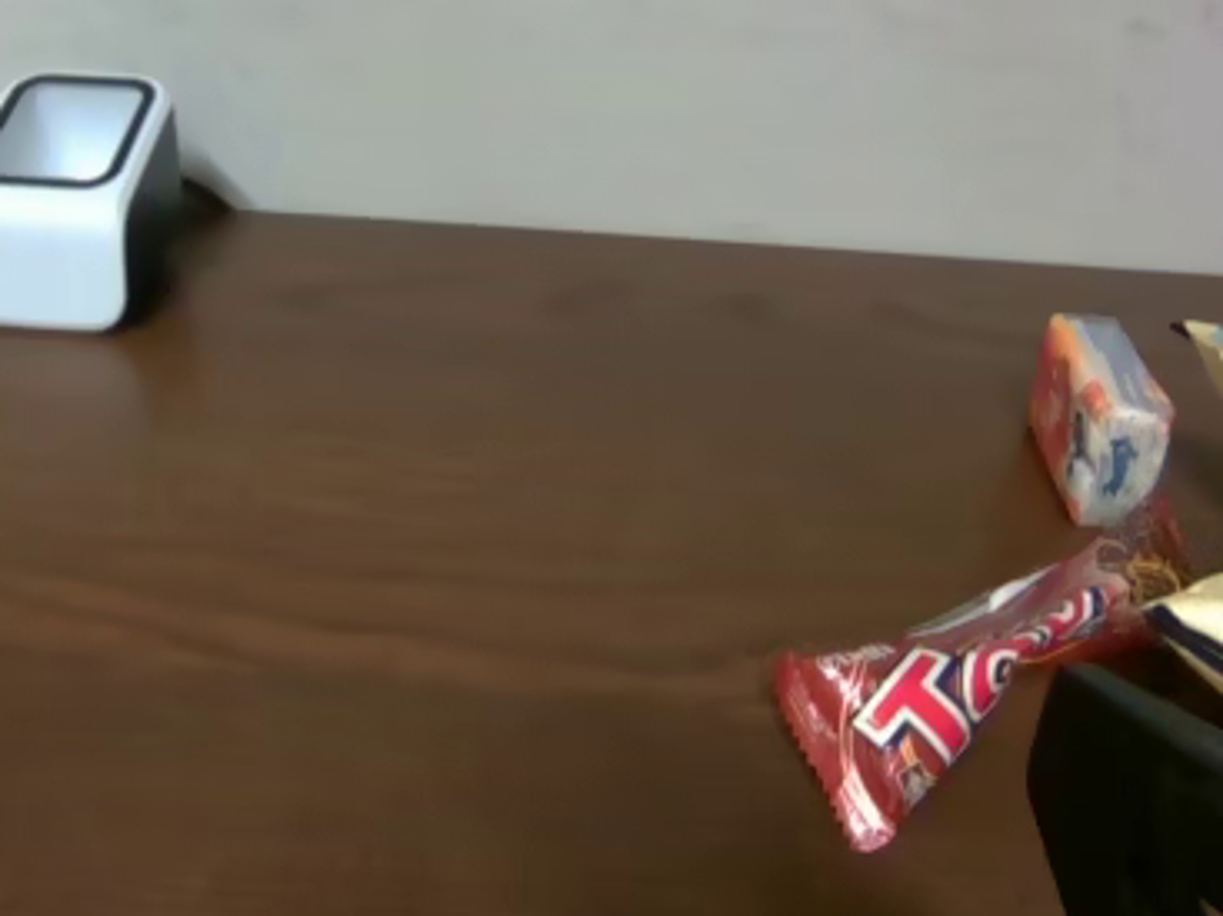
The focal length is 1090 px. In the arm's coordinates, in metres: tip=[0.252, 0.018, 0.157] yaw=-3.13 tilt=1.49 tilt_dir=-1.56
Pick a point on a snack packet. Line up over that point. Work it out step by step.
Snack packet: at (888, 704)
Going straight down, the gripper lands: below the image
Error right in the image ≈ 0.122 m
Error up in the image ≈ 0.161 m
Image right, in the arm's axes = (cos(yaw), sin(yaw)) = (cos(-3.13), sin(-3.13)) = (-1.000, -0.012)
Image up, in the arm's axes = (-sin(yaw), cos(yaw)) = (0.012, -1.000)
Move = error right * image right + error up * image up = 0.122 * (-1.000, -0.012) + 0.161 * (0.012, -1.000) = (-0.120, -0.162) m
Goal = tip + move = (0.252, 0.018) + (-0.120, -0.162) = (0.132, -0.144) m
Distance to move = sqrt((-0.120)^2 + (-0.162)^2) = 0.202 m
Lined up already (within 0.02 m)? 0.202 >= 0.02, so no
